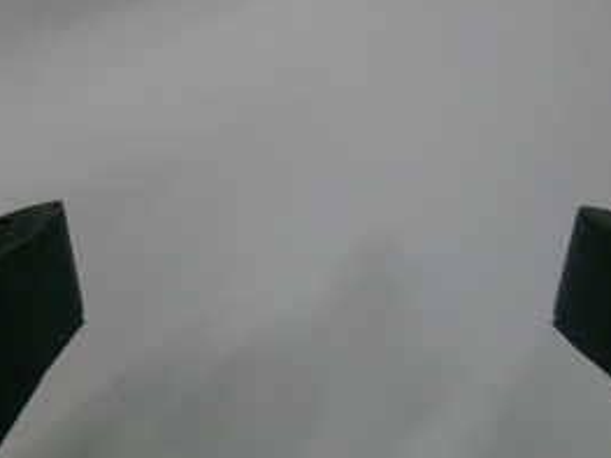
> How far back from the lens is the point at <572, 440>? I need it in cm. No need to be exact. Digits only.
14
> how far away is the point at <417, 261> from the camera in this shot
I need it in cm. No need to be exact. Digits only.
16
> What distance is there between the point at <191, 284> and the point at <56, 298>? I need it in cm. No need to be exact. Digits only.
6
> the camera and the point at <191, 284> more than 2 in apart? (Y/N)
Y
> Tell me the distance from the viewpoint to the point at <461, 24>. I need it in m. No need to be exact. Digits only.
0.24
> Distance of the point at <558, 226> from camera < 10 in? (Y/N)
Y
